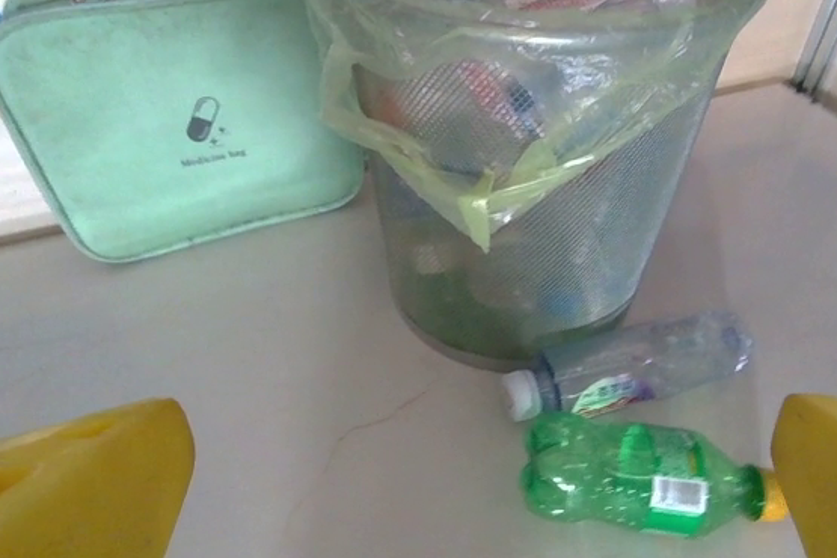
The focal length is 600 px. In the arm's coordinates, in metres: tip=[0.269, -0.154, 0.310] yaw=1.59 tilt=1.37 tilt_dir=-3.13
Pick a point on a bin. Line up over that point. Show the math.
Bin: at (549, 242)
Where the gripper would land: below the picture
Gap right in the picture ≈ 0.048 m
Gap up in the picture ≈ 0.216 m
Picture right, in the arm's axes = (cos(yaw), sin(yaw)) = (cos(1.59), sin(1.59)) = (-0.019, 1.000)
Picture up, in the arm's axes = (-sin(yaw), cos(yaw)) = (-1.000, -0.019)
Move = gap right · picture right + gap up · picture up = 0.048 · (-0.019, 1.000) + 0.216 · (-1.000, -0.019) = (-0.217, 0.044) m
Goal = tip + move = (0.269, -0.154) + (-0.217, 0.044) = (0.052, -0.110) m
Length of the move = √((-0.217)² + 0.044²) = 0.221 m
Lined up already (within 0.02 m)? 0.221 ≥ 0.02, so no
